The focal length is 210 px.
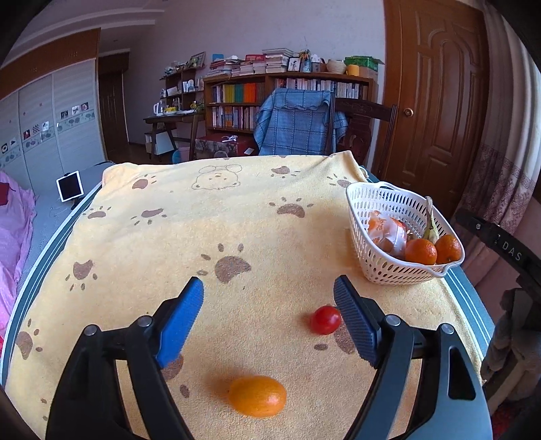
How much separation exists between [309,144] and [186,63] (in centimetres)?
209.2

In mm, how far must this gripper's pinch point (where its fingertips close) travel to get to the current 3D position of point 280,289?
104

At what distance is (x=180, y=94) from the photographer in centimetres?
213.0

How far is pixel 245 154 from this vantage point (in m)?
1.555

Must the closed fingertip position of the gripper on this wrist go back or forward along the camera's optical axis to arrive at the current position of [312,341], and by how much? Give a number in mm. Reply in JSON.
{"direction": "forward", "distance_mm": 45}

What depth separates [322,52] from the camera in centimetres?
114.2

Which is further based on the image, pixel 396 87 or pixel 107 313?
pixel 396 87

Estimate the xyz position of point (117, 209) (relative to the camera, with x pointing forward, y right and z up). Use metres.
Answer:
(0.337, -0.303, 0.027)

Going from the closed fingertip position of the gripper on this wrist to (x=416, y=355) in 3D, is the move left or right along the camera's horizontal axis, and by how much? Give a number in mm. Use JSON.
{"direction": "right", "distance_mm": 59}

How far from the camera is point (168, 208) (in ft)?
1.093

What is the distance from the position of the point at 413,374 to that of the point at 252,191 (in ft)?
1.237

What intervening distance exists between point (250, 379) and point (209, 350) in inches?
2.32

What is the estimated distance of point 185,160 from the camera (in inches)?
91.10

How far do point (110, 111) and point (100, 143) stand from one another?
1.984 m

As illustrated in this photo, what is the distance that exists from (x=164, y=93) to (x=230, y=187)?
2924mm

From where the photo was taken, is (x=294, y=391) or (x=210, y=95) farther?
(x=210, y=95)

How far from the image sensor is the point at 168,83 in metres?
2.158

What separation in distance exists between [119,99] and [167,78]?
2904 millimetres

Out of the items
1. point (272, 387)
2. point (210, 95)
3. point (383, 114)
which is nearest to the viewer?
point (272, 387)

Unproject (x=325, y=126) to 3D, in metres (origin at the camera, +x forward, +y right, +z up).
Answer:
(1.152, 0.347, 0.596)

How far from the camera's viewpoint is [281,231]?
0.982ft

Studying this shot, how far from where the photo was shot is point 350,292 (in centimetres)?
9.3

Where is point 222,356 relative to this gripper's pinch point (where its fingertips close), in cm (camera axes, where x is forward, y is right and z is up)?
(2.9, -4.2, -8.8)

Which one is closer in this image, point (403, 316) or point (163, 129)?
point (403, 316)

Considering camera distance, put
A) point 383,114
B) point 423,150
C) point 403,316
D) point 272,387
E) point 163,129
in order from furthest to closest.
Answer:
point 163,129 → point 423,150 → point 383,114 → point 403,316 → point 272,387

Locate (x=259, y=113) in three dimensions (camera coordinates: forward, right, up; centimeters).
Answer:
(134.3, -6.6, 78.3)

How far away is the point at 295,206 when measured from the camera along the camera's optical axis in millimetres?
347
